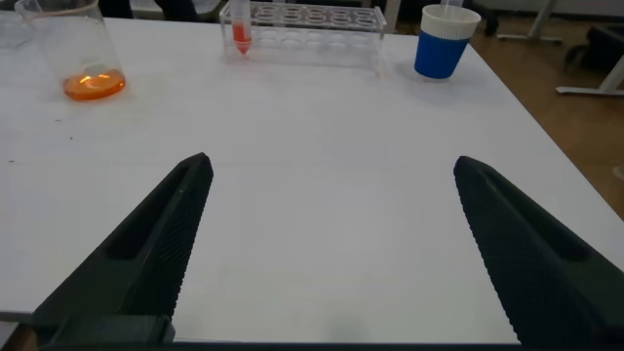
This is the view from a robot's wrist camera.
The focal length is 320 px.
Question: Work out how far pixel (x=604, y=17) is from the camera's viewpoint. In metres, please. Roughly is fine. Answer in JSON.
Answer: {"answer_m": 3.19}

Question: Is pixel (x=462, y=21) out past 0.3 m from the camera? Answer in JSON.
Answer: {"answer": true}

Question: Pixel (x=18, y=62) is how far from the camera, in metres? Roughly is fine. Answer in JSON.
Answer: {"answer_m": 0.47}

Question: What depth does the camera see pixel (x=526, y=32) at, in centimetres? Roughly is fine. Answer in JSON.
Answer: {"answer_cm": 283}

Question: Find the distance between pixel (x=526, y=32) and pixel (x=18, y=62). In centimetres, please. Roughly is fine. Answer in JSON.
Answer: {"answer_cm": 356}

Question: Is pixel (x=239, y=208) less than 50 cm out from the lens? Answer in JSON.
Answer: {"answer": true}

